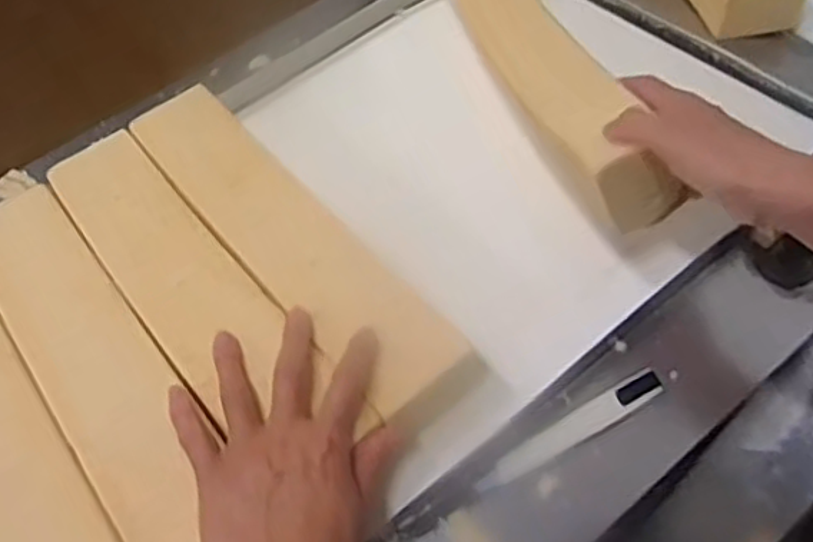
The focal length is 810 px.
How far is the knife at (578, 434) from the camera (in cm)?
52.3
